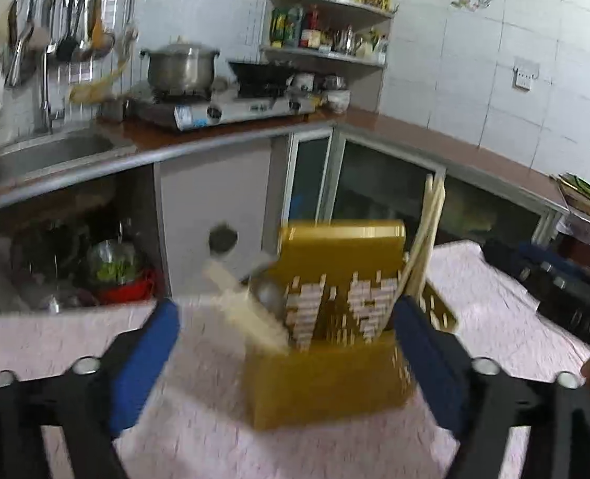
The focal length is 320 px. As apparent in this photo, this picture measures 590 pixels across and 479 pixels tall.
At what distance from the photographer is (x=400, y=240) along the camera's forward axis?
263mm

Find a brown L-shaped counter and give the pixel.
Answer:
(442, 141)

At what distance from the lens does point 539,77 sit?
46.17 inches

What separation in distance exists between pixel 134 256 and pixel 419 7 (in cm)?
196.6

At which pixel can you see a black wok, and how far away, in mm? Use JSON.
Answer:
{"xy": [264, 68], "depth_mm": 1220}

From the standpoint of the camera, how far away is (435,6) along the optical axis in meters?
1.354

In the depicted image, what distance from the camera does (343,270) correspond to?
0.263 m

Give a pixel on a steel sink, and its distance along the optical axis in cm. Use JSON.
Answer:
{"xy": [40, 157], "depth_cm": 70.3}

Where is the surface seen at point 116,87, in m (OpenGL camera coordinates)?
(-0.740, 0.621, -1.078)

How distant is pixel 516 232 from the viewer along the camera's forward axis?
3.721 ft

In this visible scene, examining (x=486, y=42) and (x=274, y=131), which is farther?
(x=486, y=42)

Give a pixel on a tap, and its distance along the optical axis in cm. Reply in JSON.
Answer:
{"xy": [45, 94], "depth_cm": 76.8}

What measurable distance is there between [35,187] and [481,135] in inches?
77.33

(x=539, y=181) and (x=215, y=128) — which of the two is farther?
(x=539, y=181)

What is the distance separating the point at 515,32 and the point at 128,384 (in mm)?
1983

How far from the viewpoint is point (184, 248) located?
1.119 meters

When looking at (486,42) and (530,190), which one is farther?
(486,42)

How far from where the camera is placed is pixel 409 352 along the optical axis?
0.326ft

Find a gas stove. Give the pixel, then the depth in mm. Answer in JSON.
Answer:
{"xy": [228, 107], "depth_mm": 1011}

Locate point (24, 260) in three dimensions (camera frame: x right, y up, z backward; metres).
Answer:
(-1.075, -0.107, -0.950)

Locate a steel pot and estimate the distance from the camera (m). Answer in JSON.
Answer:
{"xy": [181, 66], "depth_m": 0.922}

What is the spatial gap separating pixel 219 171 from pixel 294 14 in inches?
43.97

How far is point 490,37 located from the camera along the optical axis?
125.5 centimetres
